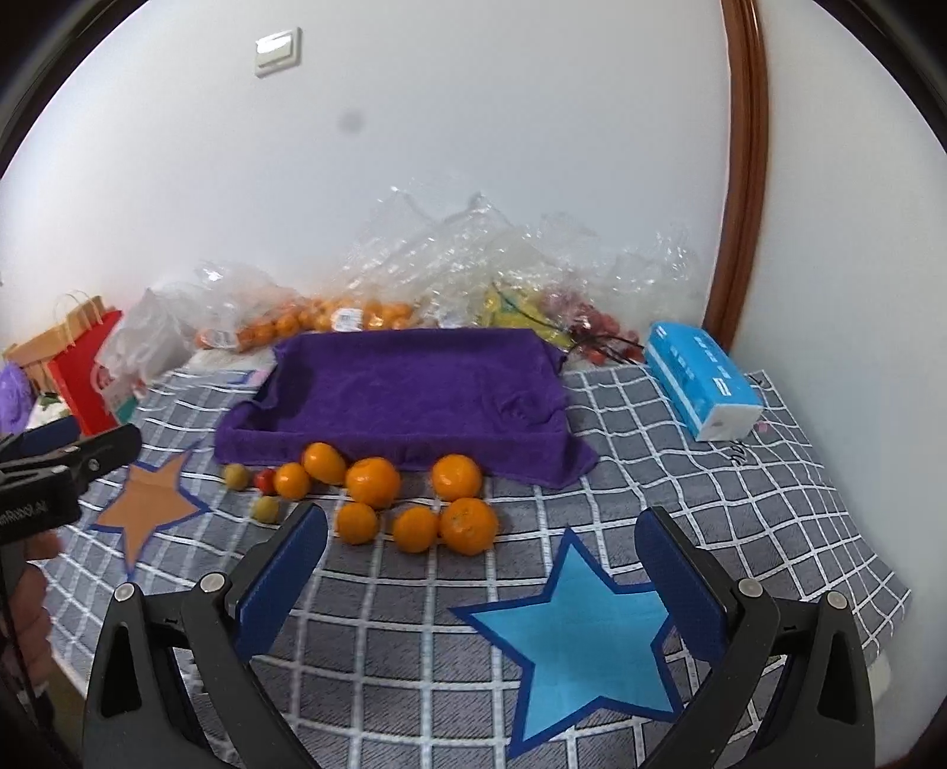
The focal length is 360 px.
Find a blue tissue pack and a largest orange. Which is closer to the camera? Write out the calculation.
Blue tissue pack: at (708, 391), depth ≈ 31.9 cm
Largest orange: at (373, 481), depth ≈ 26.9 cm
Comparison: 26.9 < 31.9
Closer: largest orange
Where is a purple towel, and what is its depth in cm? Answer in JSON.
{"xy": [415, 396], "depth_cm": 40.3}
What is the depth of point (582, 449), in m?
0.33
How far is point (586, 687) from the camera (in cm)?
16.7
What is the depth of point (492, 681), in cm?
17.3
